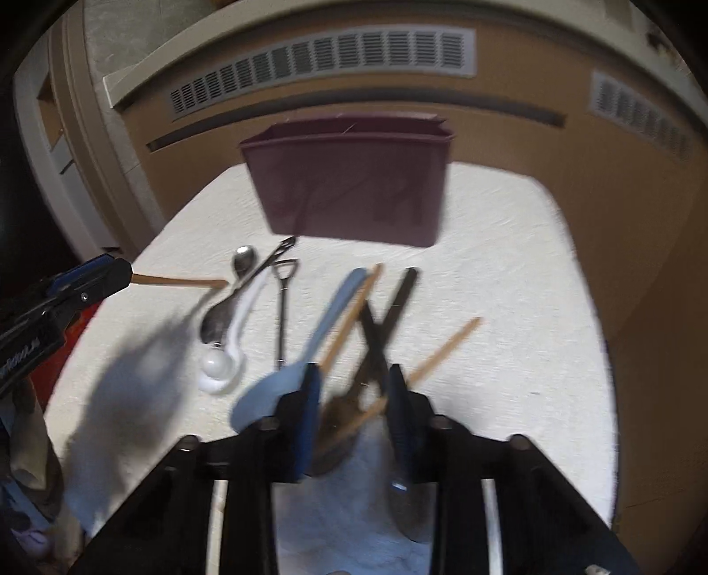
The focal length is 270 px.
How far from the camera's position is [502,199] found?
0.290 meters

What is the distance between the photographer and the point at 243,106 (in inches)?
14.71

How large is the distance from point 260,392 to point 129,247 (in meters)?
0.765

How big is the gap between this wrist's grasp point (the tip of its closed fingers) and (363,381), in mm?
34

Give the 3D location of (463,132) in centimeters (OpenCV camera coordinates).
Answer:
(16.9, -25.6, 33.3)

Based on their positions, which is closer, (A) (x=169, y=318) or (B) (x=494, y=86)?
(A) (x=169, y=318)

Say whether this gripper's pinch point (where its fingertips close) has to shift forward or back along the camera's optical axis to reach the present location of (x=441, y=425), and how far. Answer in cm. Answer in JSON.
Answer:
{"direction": "back", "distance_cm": 5.2}

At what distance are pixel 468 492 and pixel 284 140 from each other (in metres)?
0.238

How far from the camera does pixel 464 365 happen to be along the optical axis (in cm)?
16.3

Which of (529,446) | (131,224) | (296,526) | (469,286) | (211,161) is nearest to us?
(529,446)

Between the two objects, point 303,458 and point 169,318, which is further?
point 169,318

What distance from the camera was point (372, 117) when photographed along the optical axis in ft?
0.726

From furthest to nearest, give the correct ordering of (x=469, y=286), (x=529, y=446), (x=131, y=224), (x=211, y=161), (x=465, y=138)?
1. (x=131, y=224)
2. (x=211, y=161)
3. (x=465, y=138)
4. (x=469, y=286)
5. (x=529, y=446)

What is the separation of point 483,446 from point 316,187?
0.720 feet

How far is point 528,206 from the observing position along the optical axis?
0.278m

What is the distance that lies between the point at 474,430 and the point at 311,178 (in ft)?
0.728

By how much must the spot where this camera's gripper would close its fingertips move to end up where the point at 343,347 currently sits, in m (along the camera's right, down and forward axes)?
(-0.007, -0.004, 0.053)

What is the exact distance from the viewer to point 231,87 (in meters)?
0.344

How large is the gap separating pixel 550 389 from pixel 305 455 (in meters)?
0.162

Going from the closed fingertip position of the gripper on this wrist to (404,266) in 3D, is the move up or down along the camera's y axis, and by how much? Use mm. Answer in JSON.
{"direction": "up", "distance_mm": 65}

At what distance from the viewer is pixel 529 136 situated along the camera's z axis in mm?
294

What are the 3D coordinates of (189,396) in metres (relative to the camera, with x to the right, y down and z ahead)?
(-0.119, 0.071, 0.165)

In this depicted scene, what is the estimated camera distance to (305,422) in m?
0.084

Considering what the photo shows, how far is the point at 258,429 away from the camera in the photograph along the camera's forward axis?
75 millimetres

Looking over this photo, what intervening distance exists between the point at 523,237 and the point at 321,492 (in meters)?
0.285

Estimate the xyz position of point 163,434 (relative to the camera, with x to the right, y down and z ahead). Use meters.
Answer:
(-0.136, 0.097, 0.144)
